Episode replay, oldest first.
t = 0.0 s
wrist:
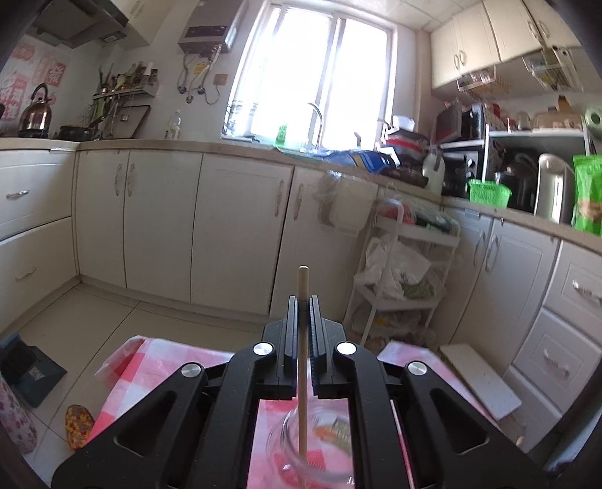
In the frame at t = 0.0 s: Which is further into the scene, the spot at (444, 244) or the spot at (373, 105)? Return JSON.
{"value": "spot at (373, 105)"}
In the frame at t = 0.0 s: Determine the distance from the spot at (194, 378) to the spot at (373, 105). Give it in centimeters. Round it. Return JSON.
{"value_cm": 181}
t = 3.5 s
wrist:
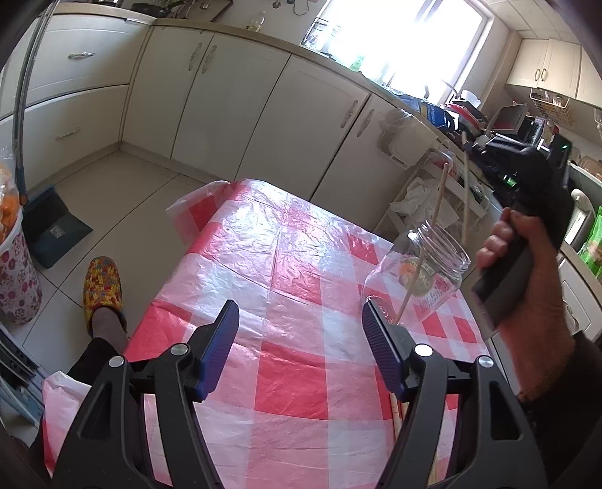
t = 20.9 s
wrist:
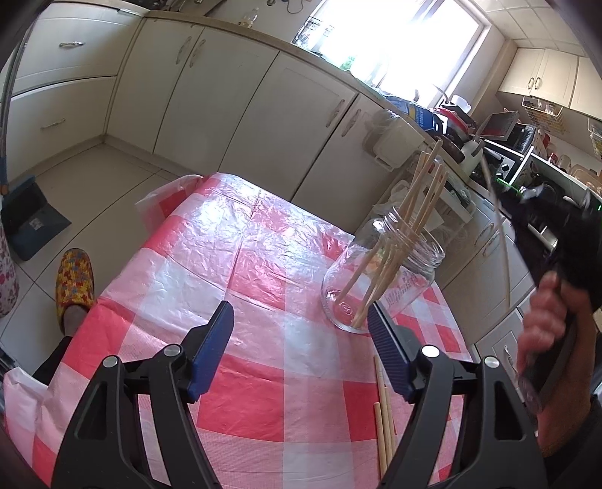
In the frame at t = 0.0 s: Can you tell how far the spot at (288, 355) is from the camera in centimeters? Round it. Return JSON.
{"value_cm": 8}
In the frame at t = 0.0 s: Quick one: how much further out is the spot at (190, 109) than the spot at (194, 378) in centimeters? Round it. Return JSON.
{"value_cm": 111}
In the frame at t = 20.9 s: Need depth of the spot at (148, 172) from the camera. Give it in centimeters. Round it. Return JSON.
{"value_cm": 91}
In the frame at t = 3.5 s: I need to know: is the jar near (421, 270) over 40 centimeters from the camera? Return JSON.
{"value": false}
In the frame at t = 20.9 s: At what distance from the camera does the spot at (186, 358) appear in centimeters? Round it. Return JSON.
{"value_cm": 7}
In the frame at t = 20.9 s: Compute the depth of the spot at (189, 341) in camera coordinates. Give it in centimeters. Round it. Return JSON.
{"value_cm": 8}
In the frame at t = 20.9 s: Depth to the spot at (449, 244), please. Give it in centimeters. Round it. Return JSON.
{"value_cm": 96}
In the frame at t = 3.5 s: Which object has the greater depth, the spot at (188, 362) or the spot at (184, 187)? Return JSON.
{"value": "spot at (184, 187)"}
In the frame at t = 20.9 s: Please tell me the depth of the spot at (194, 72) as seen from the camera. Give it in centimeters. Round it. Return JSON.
{"value_cm": 71}
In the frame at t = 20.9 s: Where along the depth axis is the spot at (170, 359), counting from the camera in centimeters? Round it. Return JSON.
{"value_cm": 7}
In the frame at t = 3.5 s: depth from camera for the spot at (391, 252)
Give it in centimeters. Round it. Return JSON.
{"value_cm": 22}
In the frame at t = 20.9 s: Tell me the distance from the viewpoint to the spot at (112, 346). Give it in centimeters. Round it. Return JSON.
{"value_cm": 9}
